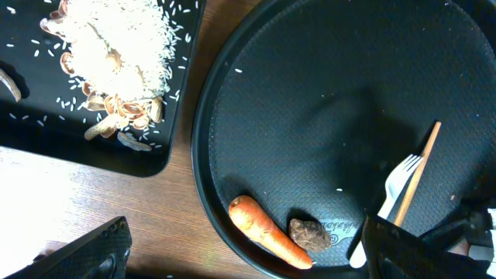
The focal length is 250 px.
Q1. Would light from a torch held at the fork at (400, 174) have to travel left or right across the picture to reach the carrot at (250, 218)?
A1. left

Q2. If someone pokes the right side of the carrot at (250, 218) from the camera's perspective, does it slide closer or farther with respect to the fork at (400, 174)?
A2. farther

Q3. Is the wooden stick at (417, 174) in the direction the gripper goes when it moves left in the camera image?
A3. no

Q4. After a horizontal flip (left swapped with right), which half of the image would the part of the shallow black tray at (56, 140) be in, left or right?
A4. right

